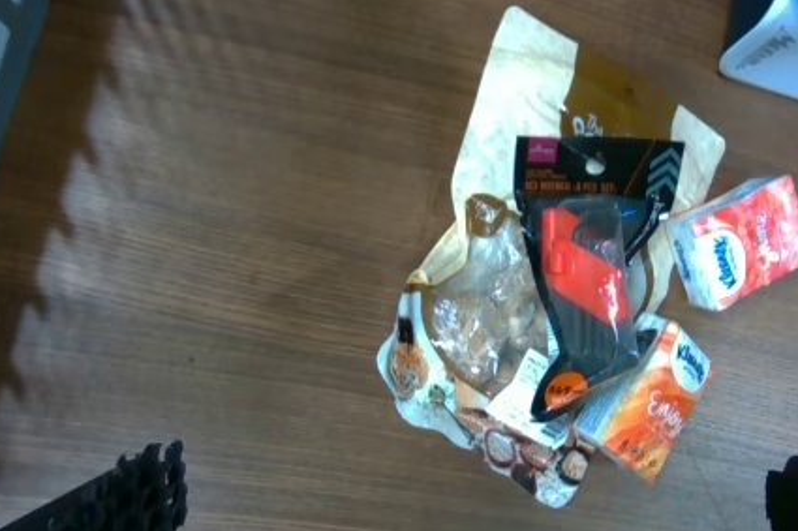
fingers to the crinkled packet located at (x=464, y=349) forward along the gripper's axis (inches): 6.9
